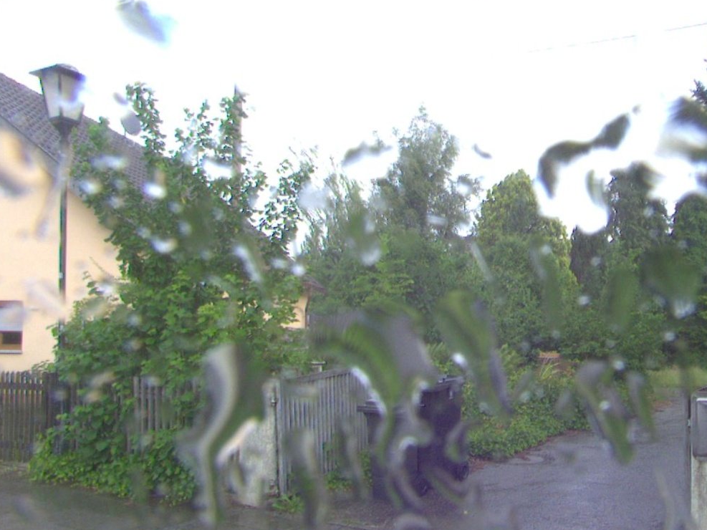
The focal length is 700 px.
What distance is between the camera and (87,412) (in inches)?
291

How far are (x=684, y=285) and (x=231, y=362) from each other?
35.1 meters

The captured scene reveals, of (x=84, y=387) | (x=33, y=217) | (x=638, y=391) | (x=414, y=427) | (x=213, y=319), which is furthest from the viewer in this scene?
(x=33, y=217)

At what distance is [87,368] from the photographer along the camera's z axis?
24.9ft

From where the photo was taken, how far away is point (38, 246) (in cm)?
1732

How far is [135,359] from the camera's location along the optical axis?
25.2 ft

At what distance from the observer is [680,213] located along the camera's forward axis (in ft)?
123

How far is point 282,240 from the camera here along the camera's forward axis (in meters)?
8.10

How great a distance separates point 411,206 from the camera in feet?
143

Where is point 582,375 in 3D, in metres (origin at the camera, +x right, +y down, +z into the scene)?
(4.51, 2.08, 13.28)

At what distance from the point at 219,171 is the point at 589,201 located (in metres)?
36.1

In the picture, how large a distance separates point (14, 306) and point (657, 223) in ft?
104

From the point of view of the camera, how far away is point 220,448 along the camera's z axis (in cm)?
661

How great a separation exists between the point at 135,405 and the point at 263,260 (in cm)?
192

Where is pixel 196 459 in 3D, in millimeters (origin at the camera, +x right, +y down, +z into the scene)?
(-1423, 1745, 6760)

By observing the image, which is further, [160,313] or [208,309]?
[208,309]

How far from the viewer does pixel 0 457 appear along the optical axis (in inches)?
352

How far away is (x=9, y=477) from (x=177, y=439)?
8.24ft

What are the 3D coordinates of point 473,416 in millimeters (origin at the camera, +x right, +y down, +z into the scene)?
(1624, 1972, 9330)

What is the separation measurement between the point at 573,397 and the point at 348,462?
4.70m

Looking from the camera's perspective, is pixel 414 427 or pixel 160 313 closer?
pixel 414 427

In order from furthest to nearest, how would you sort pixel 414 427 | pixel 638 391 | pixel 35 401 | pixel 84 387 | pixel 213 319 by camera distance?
pixel 638 391
pixel 35 401
pixel 84 387
pixel 213 319
pixel 414 427

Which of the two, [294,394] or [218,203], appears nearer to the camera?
[294,394]
